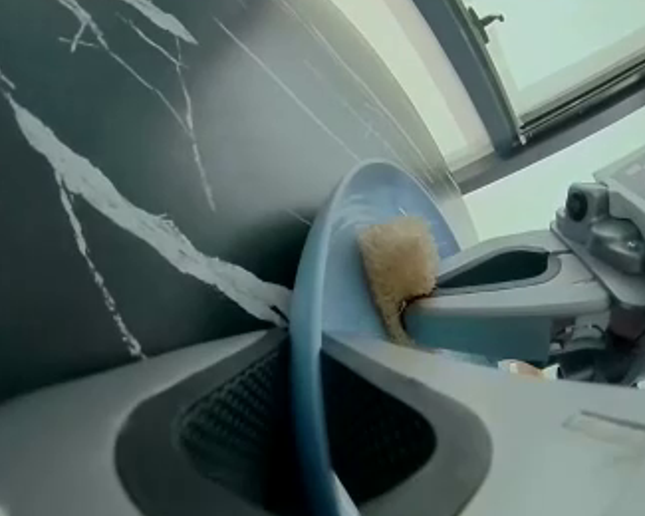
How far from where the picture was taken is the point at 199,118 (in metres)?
0.114

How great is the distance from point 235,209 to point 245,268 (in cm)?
2.5

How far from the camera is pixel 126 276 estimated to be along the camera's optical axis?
78 mm

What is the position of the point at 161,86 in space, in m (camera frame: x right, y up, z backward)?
(-0.068, 0.070, -0.101)

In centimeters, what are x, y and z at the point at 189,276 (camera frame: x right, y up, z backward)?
(-4.4, -0.7, -9.5)

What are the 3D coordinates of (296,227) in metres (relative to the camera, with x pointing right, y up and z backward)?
(-0.013, 0.015, -0.148)

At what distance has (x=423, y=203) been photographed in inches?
8.32

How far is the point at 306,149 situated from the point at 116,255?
0.132 metres

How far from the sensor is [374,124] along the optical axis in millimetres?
308

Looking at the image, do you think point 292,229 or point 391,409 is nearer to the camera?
point 391,409

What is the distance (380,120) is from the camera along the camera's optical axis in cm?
33.2

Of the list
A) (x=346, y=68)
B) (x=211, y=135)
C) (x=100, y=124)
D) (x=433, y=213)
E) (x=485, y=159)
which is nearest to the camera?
(x=100, y=124)

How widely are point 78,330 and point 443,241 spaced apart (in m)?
0.235

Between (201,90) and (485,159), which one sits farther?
(485,159)

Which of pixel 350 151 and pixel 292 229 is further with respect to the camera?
pixel 350 151

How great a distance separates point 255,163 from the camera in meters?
0.136

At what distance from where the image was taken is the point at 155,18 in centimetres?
10.3

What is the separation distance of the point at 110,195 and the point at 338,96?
0.768ft

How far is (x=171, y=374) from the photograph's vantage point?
7.9 cm

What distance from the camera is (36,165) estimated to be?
0.060 metres

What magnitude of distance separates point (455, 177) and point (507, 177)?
0.196 metres

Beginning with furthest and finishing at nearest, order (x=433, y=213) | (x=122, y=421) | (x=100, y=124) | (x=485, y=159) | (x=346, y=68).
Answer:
(x=485, y=159) > (x=346, y=68) > (x=433, y=213) > (x=100, y=124) > (x=122, y=421)

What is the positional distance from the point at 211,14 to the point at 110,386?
19.8 cm
